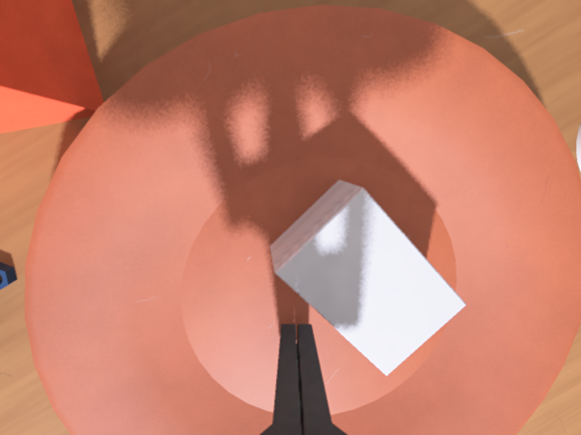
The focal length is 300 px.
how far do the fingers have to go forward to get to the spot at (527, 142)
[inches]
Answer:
0.2 inches
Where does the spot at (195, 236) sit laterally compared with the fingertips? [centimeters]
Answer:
4.3 centimeters to the left
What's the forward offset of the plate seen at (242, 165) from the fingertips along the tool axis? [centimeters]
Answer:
0.7 centimeters
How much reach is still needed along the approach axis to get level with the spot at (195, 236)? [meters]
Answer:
0.005 meters
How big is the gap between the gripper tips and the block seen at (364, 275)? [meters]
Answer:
0.053 meters
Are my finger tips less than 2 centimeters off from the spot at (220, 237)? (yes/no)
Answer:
No
